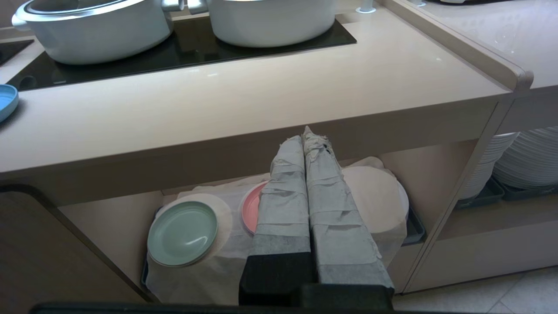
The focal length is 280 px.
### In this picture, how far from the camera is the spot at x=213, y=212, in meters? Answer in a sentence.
In this image, the depth of the spot at x=213, y=212 is roughly 0.792 meters.

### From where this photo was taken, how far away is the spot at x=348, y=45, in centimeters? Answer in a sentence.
The depth of the spot at x=348, y=45 is 62.4 centimeters.

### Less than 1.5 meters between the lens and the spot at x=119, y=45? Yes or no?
Yes

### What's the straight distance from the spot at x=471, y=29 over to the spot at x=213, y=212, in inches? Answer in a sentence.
The distance separating the spot at x=471, y=29 and the spot at x=213, y=212 is roughly 31.4 inches.

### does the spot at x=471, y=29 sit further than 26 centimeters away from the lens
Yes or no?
Yes

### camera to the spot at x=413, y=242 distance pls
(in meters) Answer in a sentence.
The spot at x=413, y=242 has a depth from the camera of 0.786 meters.

